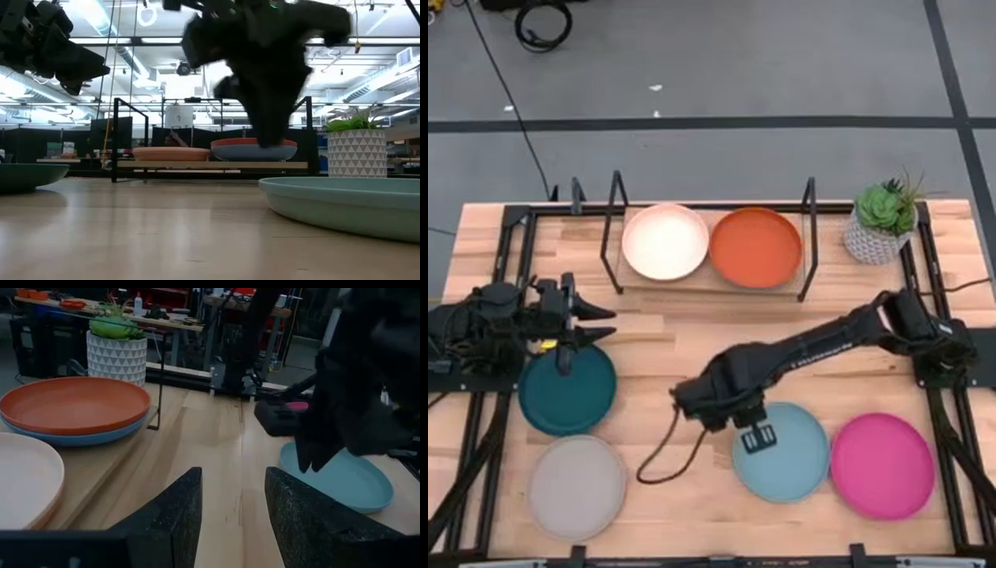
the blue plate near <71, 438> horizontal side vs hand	Left.
